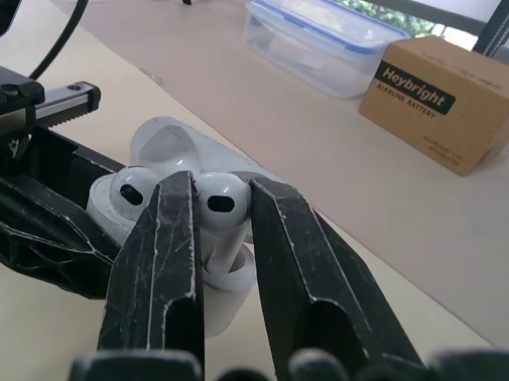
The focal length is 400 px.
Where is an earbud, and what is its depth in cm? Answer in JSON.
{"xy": [132, 184], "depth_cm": 10.7}
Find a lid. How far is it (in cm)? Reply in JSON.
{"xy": [361, 33], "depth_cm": 47.6}
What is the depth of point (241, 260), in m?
0.108
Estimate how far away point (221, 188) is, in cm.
9.2
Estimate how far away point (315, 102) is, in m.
0.464
